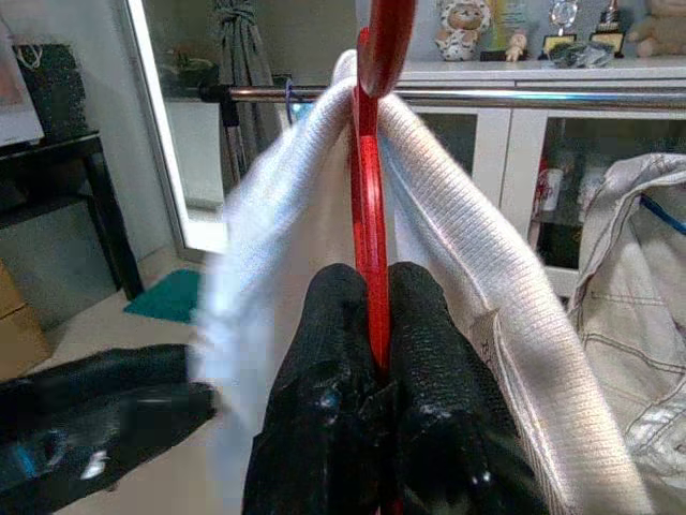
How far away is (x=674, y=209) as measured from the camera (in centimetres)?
44.9

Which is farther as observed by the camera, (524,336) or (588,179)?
(588,179)

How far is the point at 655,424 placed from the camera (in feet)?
1.35

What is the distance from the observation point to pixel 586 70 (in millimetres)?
777

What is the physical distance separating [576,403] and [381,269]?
5.3 cm

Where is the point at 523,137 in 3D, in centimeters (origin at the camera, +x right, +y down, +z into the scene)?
(35.5, -22.5, 85.0)

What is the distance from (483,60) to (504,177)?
1.020ft

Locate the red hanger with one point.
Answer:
(370, 215)

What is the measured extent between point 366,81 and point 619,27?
109.2cm

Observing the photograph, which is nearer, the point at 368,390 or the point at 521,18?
the point at 368,390

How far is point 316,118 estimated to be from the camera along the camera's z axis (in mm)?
107

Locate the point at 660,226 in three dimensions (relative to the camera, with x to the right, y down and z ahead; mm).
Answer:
(343, -28, 466)

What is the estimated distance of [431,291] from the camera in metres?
0.08

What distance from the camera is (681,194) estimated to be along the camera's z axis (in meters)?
0.44

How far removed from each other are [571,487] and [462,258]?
0.174 ft

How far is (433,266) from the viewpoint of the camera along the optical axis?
0.365ft

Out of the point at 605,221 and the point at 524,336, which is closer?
the point at 524,336

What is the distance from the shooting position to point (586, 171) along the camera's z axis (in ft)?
2.80
